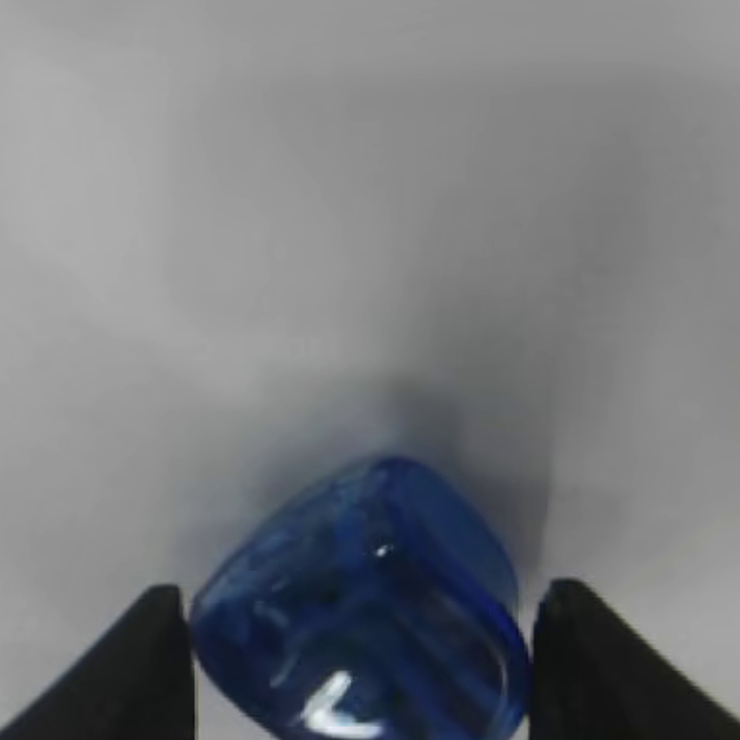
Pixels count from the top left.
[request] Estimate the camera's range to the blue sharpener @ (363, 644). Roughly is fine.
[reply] 12 centimetres
